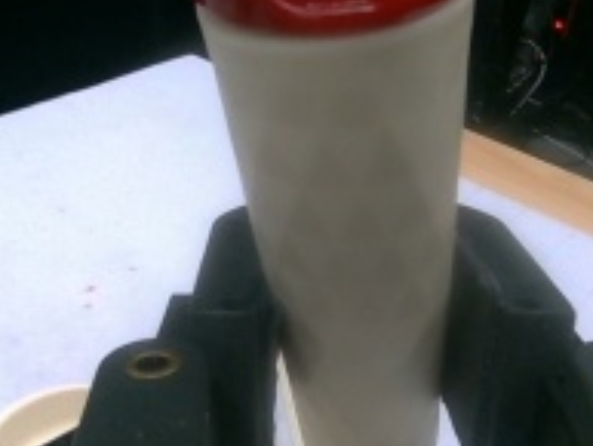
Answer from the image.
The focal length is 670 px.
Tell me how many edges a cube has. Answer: 12
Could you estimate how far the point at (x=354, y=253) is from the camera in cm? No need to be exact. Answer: 8 cm
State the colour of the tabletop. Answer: White
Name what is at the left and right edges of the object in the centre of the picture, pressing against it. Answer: Gripper fingers
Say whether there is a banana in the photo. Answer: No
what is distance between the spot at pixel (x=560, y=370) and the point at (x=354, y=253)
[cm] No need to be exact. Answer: 3 cm
